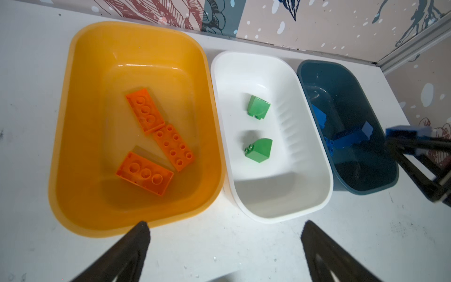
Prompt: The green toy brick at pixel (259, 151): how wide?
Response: approximately 3.7 cm

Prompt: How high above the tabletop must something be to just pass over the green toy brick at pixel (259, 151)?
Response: approximately 3.6 cm

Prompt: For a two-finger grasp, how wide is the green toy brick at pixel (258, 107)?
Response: approximately 3.6 cm

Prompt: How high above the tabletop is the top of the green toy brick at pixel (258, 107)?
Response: approximately 3.3 cm

